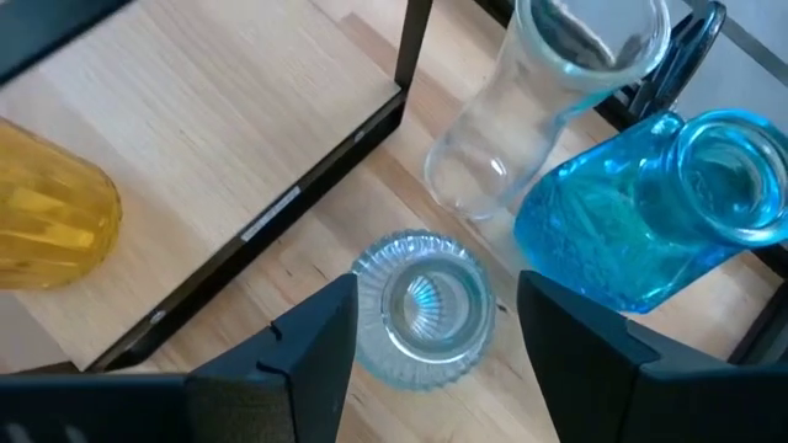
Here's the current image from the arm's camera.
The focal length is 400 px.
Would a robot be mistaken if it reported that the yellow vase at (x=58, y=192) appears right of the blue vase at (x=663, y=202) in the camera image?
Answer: yes
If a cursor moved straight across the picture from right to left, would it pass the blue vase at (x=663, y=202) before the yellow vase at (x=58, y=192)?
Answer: yes
